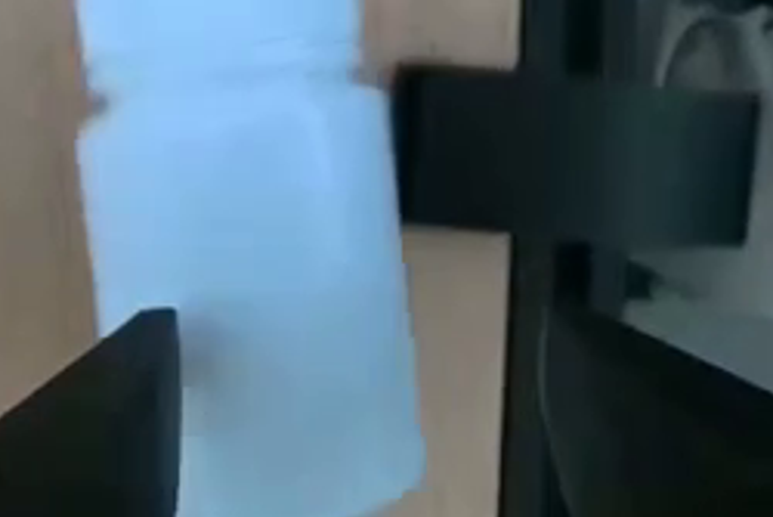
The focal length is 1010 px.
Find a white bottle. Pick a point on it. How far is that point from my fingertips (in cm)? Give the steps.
Where the fingertips would meet: pixel (354, 337), depth ≈ 11.0 cm
White bottle: pixel (236, 140), depth ≈ 11.2 cm
Ahead = object depth − fingertip depth = 11.2 − 11.0 = 0.2 cm
Right of the fingertips ≈ -1.3 cm
Down from the fingertips ≈ -2.1 cm
Straight-line distance = √(ahead² + right² + down²) = √(0.2² + (-1.3)² + (-2.1)²) = 2.5 cm
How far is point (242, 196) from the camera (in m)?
0.113
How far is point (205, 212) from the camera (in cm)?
11.3
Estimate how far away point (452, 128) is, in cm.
14.7
